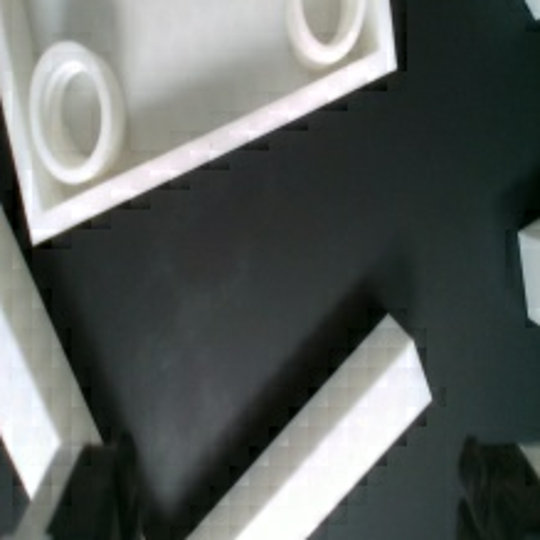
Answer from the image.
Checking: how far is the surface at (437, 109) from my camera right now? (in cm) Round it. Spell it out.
Twenty-one centimetres.
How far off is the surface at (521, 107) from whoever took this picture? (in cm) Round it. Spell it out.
Twenty-one centimetres.
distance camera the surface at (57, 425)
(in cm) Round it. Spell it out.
Eighteen centimetres.
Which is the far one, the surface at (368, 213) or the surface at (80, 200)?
The surface at (368, 213).
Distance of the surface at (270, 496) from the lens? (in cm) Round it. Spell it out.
Nineteen centimetres.
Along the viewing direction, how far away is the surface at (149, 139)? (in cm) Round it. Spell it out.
Nineteen centimetres.
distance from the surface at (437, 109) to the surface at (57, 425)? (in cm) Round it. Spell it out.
Twenty-one centimetres.
